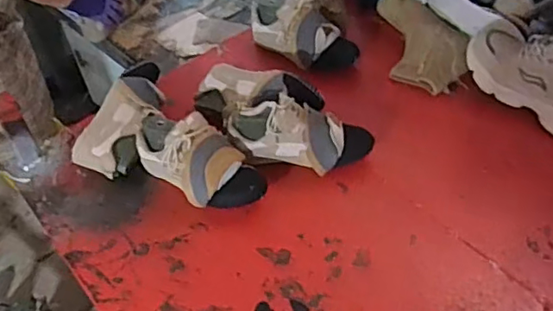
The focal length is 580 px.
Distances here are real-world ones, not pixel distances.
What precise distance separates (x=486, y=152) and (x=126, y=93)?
691 millimetres

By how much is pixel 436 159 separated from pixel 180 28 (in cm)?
83.9

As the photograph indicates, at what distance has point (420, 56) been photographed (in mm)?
1203

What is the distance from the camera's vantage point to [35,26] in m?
2.145

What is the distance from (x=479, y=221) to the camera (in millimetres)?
958

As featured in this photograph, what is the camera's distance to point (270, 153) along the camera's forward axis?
104.5 cm

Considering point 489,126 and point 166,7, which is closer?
point 489,126

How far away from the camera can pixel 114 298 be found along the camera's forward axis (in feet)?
3.056

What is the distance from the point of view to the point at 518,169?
3.368 feet

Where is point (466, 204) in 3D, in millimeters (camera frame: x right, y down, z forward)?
(322, 83, 981)

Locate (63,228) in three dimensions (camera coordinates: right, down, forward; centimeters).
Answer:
(-38.3, 13.1, 103.8)

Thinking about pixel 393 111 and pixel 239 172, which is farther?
pixel 393 111

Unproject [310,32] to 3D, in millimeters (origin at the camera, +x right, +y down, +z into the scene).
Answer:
(71, -260, 1210)

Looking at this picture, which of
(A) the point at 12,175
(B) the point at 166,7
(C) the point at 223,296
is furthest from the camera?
(B) the point at 166,7

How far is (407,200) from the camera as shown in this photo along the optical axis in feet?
3.280

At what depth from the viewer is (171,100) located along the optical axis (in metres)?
1.191

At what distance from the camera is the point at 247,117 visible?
40.36 inches

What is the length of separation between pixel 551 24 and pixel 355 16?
0.473 m

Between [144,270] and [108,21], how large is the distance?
33.52 inches

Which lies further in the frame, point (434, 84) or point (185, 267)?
point (434, 84)

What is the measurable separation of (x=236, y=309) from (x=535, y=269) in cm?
46.8

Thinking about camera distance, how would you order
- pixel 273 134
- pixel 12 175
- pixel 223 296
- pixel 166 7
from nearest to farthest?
1. pixel 223 296
2. pixel 273 134
3. pixel 12 175
4. pixel 166 7

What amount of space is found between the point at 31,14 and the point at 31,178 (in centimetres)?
123.3
